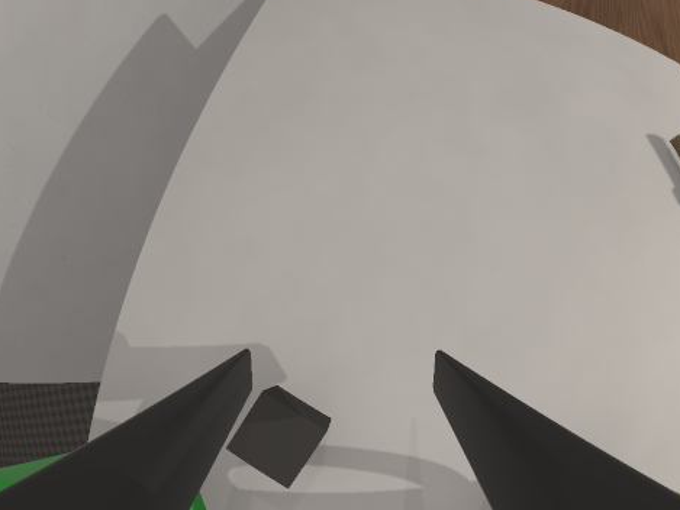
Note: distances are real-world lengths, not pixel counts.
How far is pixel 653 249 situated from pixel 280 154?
23.1 centimetres

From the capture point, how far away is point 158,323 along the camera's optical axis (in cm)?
18.3

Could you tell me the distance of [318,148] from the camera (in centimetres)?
20.4

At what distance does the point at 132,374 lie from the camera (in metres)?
0.18

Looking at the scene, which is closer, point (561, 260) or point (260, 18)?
point (561, 260)

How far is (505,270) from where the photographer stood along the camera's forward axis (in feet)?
0.60

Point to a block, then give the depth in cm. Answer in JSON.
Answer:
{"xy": [279, 435], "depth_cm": 14.0}

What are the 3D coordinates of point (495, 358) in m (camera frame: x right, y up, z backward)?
(0.075, -0.051, -0.173)

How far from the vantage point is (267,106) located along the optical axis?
0.698 feet

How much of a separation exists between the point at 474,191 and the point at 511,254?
0.125 feet

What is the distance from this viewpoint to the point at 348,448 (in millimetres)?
165

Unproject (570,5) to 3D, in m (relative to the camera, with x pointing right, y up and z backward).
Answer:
(0.196, 0.207, -0.235)

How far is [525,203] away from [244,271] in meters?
0.15

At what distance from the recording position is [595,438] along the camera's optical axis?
15.8 centimetres

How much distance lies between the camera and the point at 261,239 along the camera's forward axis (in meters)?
0.19

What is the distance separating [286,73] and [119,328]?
0.18 metres
